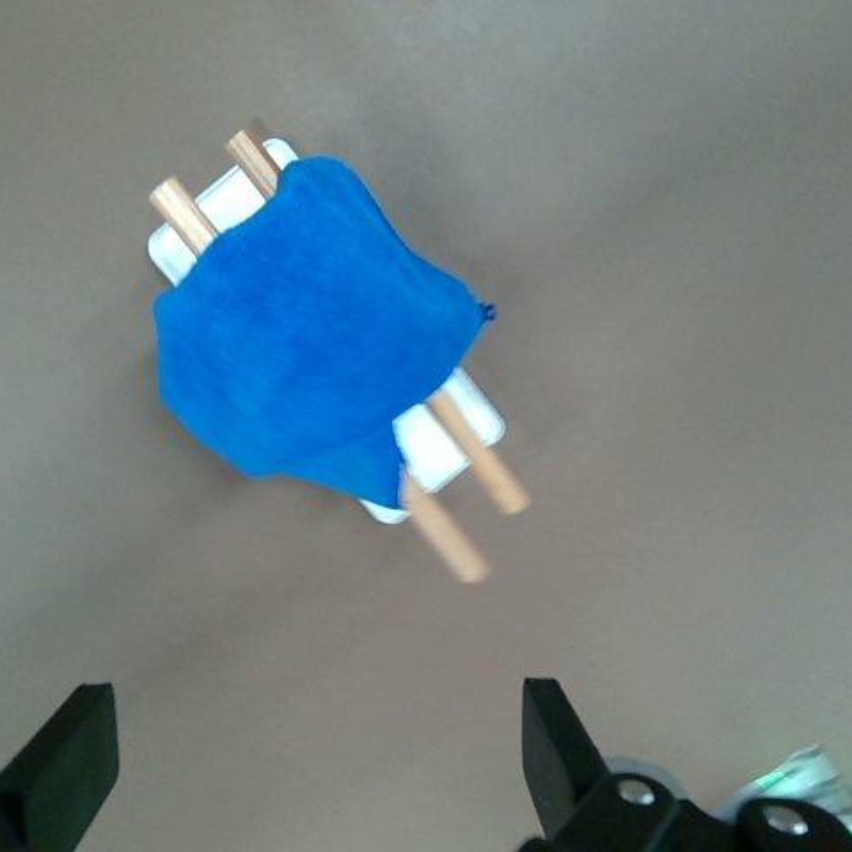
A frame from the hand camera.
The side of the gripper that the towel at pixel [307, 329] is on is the left.
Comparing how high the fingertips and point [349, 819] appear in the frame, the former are higher.
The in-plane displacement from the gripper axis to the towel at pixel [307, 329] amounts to 1.4 cm left and 9.5 cm up.
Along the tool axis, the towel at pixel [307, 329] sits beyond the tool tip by 13.2 cm.
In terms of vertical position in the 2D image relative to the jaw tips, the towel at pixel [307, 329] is further up.
